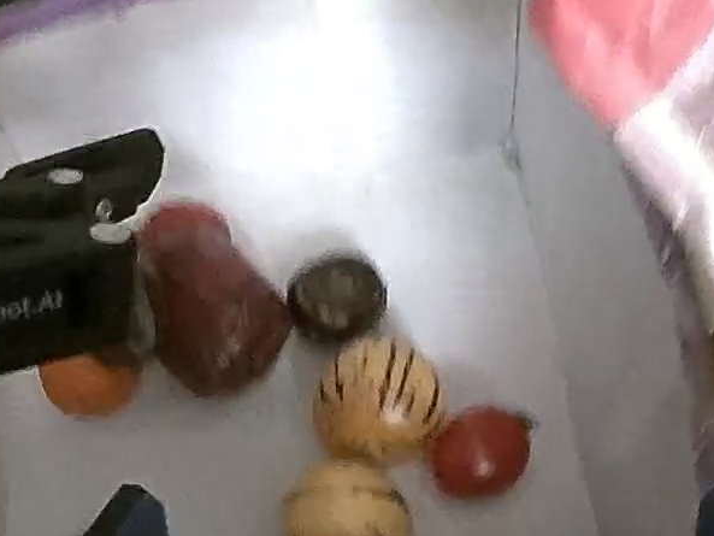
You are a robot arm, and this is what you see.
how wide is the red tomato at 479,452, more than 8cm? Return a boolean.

false

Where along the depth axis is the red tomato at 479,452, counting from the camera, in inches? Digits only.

10.0

